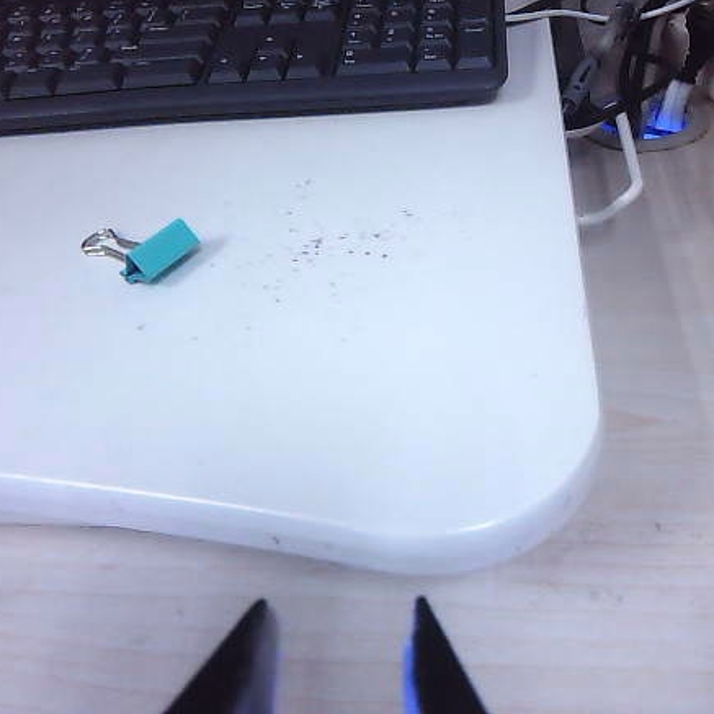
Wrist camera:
Tell me the along-axis distance from the gripper's tips to the teal clip at 159,250. In cm, please. Leave out the unit.
17.6
left or right of the jaws: the teal clip at 159,250
left
